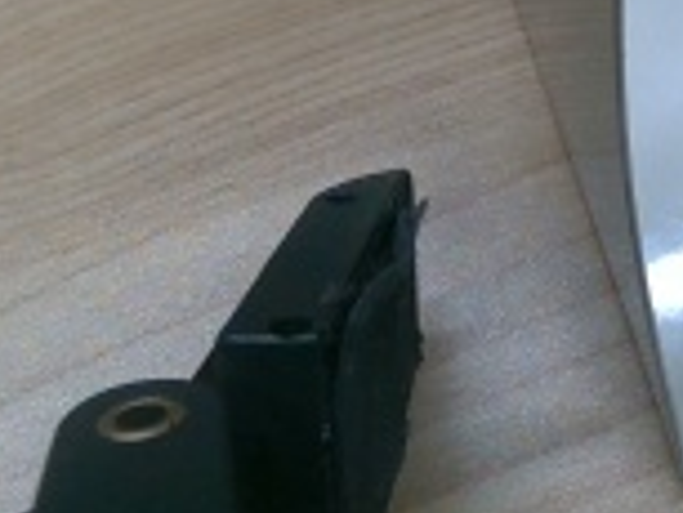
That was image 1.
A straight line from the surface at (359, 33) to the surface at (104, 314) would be 4.9 centimeters long.
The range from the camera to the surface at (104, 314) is 12.0 centimeters.
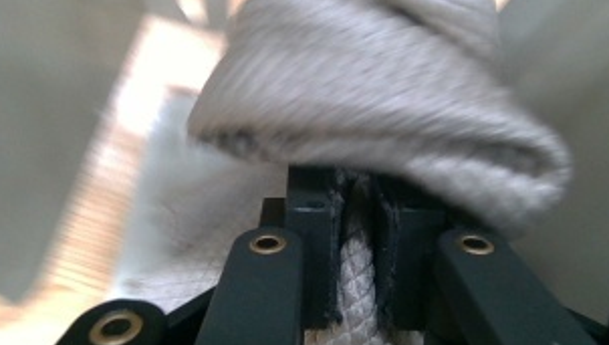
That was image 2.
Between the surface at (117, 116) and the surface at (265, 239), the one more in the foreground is the surface at (265, 239).
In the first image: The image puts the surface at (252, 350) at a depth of 7.1 centimeters.
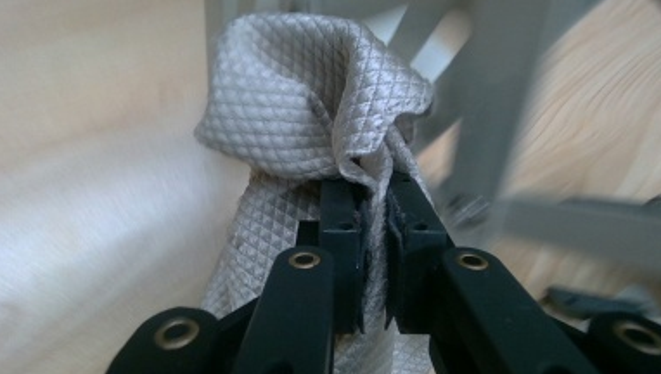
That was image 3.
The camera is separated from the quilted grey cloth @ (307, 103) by 9.9 centimeters.
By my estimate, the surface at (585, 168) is 24.3 centimeters from the camera.
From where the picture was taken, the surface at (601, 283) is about 21.6 centimeters away.
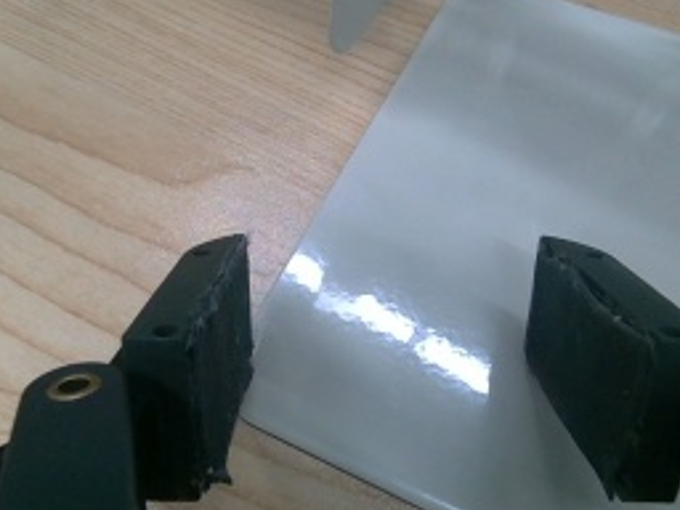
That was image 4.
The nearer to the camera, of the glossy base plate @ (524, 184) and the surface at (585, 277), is the surface at (585, 277).
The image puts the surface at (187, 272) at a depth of 8.1 centimeters.
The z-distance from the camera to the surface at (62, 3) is 16.1 centimeters.
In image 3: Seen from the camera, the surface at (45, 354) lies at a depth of 13.6 centimeters.
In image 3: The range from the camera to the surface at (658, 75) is 30.1 centimeters.
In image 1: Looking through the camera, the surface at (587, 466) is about 10.2 centimeters away.
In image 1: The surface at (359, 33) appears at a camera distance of 13.4 centimeters.
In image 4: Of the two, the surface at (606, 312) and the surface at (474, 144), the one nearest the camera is the surface at (606, 312).
